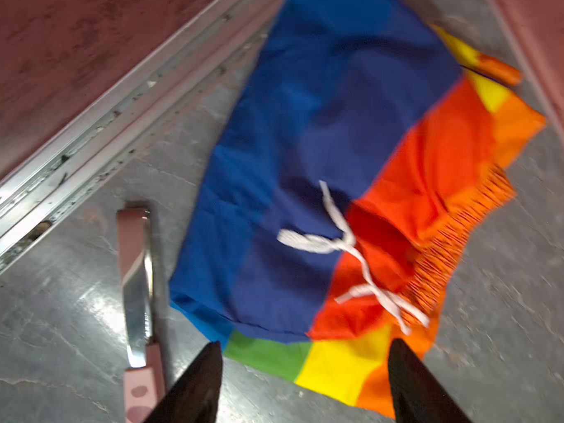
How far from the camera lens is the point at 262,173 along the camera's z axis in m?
0.210

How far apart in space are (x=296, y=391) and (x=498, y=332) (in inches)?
9.52

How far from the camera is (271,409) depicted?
28.2cm

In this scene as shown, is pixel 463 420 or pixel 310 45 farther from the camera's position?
pixel 310 45

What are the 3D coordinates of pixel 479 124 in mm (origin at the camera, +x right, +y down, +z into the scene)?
(151, -62, 196)

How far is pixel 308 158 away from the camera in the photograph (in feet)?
0.696

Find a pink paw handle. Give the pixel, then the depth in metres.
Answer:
(142, 393), 0.232 metres

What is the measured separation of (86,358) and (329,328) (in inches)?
7.96

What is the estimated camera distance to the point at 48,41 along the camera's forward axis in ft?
0.588

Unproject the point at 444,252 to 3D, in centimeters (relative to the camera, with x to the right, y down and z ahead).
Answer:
(14.5, 3.4, 23.7)

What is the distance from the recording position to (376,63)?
0.196m

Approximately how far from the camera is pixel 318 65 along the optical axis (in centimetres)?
20.4

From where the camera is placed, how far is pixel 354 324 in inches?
9.29

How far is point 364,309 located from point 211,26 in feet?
0.948

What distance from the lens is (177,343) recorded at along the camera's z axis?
0.854 feet

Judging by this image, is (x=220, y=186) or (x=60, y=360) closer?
(x=220, y=186)

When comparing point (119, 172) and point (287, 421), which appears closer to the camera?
point (119, 172)

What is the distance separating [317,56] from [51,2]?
0.160m
